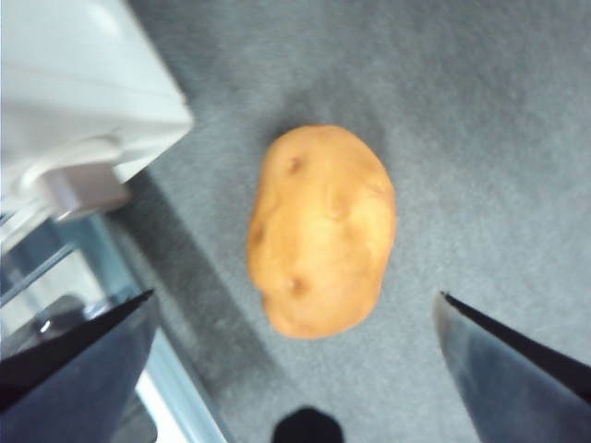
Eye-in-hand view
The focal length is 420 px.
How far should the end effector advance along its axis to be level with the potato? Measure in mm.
The along-axis distance from the fingertips to the potato works out to 35 mm.
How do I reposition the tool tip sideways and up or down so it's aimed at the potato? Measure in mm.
Getting the TCP in line with the potato takes 7 mm right and 10 mm up.
